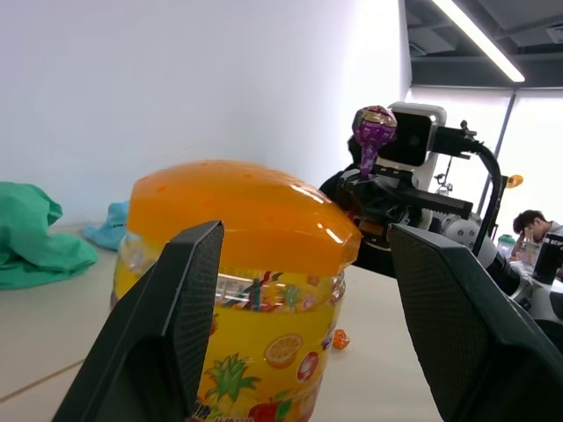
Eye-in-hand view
1. Let me know how far beyond the spot at [281, 310] the spot at [359, 185] sits along the viewing direction.
a) 4.1 inches
b) 2.2 inches
b
2. What's the camera's distance to the spot at [493, 301]?
a) 1.5 inches
b) 2.4 inches
b
3. depth from camera for the spot at [20, 289]
a) 30.6 inches
b) 16.9 inches
c) 9.3 inches
d) 55.5 inches
b
4. is the camera less than 5 inches away from the spot at [377, 114]
a) Yes
b) No
b
5. need distance the spot at [359, 185] to the spot at [467, 262]
a) 10.1 inches
b) 17.8 inches
c) 3.3 inches
d) 5.8 inches
d
6. For the spot at [231, 394] and the spot at [467, 262], whose distance to the camera is larger?
a) the spot at [231, 394]
b) the spot at [467, 262]
a
7. what is distance between the spot at [493, 301] and the spot at [20, 289]
a) 10.2 inches
b) 7.2 inches
c) 20.5 inches
d) 14.4 inches
c
8. What's the 3D distance the spot at [377, 114] to the spot at [281, 310]?
a) 25.2 inches
b) 14.8 inches
c) 8.7 inches
d) 5.1 inches
d
